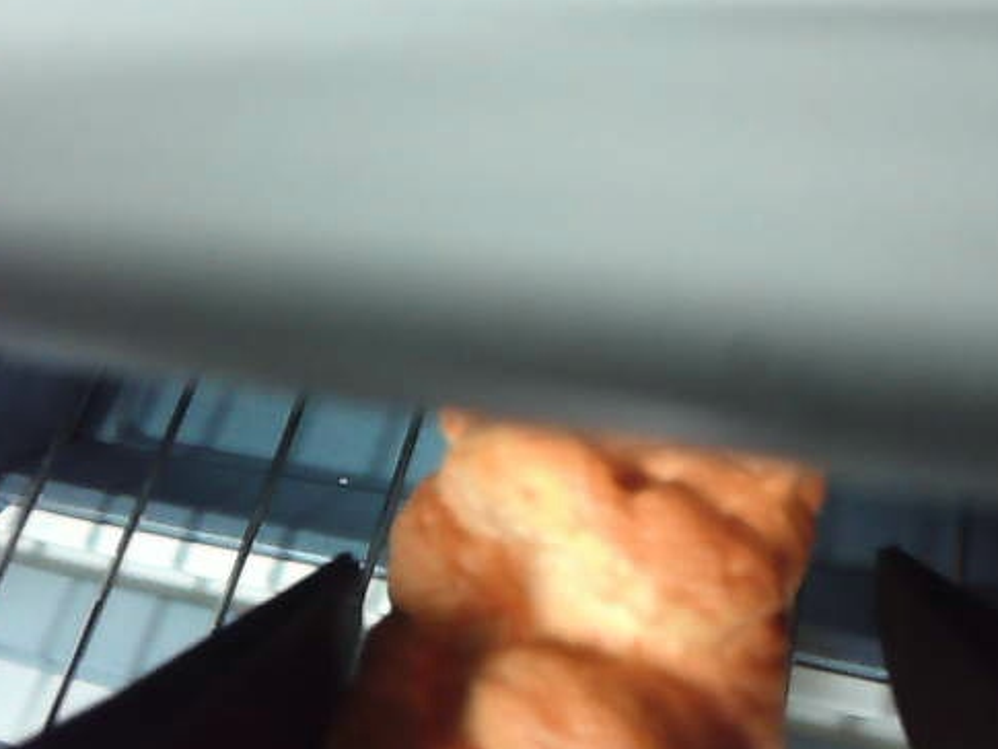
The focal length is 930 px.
Determine how far the end effector tips are from the bread. (in mm) Number only.
=> 37
